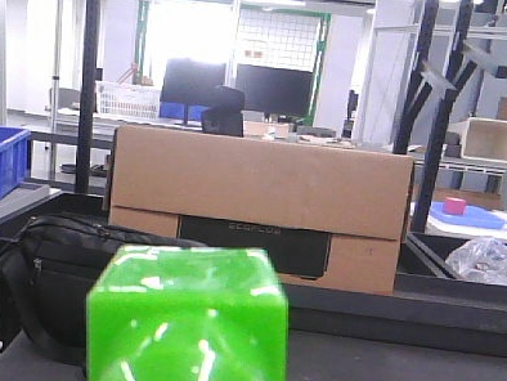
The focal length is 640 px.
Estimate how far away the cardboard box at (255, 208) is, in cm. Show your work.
True size ≈ 45.2 cm
Edges: (109, 192), (403, 226)
Apparent size = √((403 - 109)² + (226 - 192)²) = 296 px
Distance from the camera = focal length × true size / apparent size = 640 × 45.2 / 296 = 97.7 cm
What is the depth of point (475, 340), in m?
0.976
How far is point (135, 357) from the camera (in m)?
0.085
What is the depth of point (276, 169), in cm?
95.6
